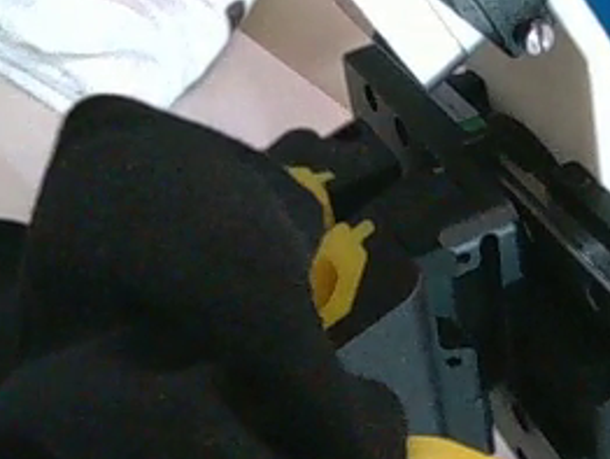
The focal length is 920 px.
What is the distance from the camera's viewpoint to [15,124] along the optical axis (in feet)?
1.72

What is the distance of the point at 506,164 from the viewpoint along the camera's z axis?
16.7 cm

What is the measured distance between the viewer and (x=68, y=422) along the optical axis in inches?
3.66

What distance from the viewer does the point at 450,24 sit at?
0.14m

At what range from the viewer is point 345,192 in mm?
180

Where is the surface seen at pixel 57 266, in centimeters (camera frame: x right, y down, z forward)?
(-2.7, 0.4, 10.3)

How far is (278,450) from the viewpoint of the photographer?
0.08m

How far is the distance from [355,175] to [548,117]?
4.0 cm

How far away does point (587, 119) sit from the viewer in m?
0.15

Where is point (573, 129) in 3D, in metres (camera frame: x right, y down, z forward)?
(0.048, -0.018, 0.160)

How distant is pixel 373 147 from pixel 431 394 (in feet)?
0.17

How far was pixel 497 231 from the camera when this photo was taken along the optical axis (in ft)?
0.51

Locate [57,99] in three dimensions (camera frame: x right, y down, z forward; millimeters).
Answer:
(-144, -77, 543)

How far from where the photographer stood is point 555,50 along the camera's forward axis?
150 mm

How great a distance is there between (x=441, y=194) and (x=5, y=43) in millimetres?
429

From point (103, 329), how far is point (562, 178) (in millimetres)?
91

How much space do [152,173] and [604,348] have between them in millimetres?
93
